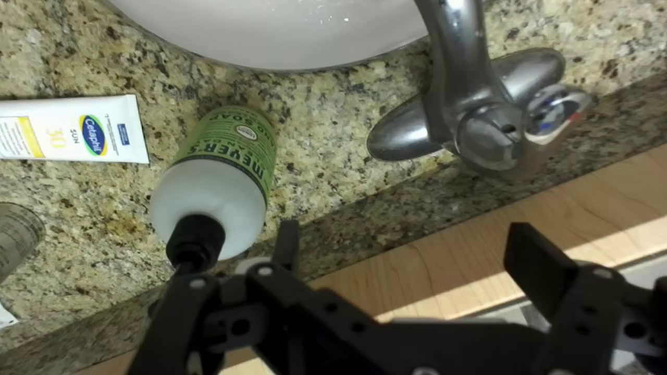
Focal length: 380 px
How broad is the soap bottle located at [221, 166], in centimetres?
Around 5.8 cm, I'd say.
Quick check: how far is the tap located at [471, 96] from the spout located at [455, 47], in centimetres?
Estimated: 3.4 cm.
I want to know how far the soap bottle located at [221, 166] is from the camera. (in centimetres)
The depth is 20.8 cm.
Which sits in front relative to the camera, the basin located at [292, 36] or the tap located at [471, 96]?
The tap, it seems.
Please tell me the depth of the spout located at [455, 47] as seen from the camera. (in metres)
Close to 0.216 m.
